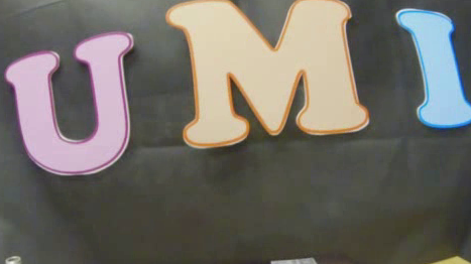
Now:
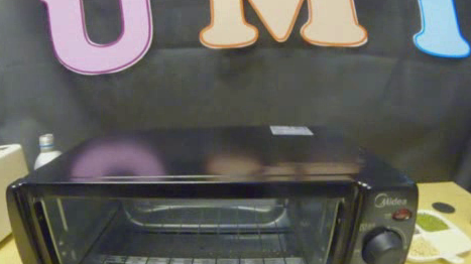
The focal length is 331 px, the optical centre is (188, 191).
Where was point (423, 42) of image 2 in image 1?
[427, 114]
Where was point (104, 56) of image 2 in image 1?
[78, 155]
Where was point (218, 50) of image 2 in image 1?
[204, 150]
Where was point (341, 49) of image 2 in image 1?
[340, 136]
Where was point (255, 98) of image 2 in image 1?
[248, 203]
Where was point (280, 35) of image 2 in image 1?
[274, 127]
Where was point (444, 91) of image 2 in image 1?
[449, 166]
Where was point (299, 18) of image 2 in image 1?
[294, 104]
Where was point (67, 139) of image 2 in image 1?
[40, 248]
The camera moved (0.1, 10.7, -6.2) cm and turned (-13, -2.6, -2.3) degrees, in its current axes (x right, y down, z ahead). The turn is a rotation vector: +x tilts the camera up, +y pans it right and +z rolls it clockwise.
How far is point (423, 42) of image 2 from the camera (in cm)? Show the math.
Match in image 1: (427, 114)
Lens distortion: too large to triangulate
Depth ~ 52.5 cm
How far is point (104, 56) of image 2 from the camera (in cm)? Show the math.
Match in image 1: (78, 155)
Lens distortion: too large to triangulate
Depth ~ 64.3 cm
